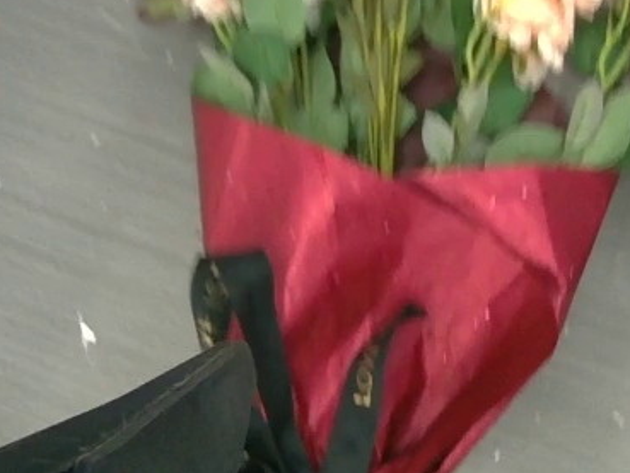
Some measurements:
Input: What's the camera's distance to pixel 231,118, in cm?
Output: 41cm
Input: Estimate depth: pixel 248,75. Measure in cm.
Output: 44cm
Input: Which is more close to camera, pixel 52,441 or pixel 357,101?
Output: pixel 52,441
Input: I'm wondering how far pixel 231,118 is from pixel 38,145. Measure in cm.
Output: 18cm
